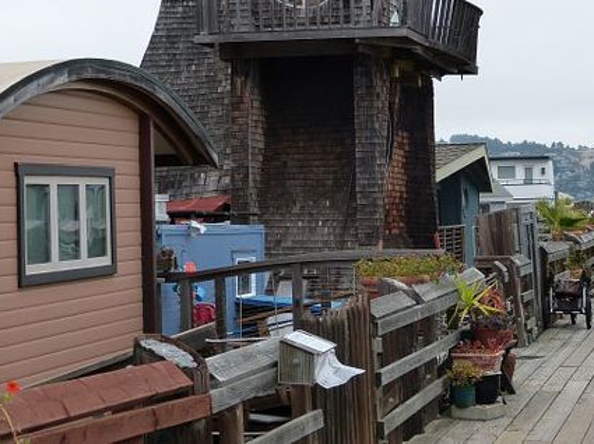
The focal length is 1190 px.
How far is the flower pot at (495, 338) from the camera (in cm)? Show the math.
Endpoints: (473, 338), (513, 339)
Real size ~ 30.8 cm
Apparent size = sqrt((513 - 473)**2 + (339 - 338)**2) = 40 px
Depth = focal length * real size / apparent size = 1190 * 30.8 / 40 = 916.3 cm
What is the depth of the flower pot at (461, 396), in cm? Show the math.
Endpoints: (451, 396), (475, 396)
Real size ~ 18.1 cm
Apparent size = 475 - 451 = 24 px
Depth = focal length * real size / apparent size = 1190 * 18.1 / 24 = 897.5 cm
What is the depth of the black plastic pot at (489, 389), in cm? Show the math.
Endpoints: (488, 374), (488, 404)
Real size ~ 22.7 cm
Apparent size = 404 - 374 = 30 px
Depth = focal length * real size / apparent size = 1190 * 22.7 / 30 = 900.4 cm
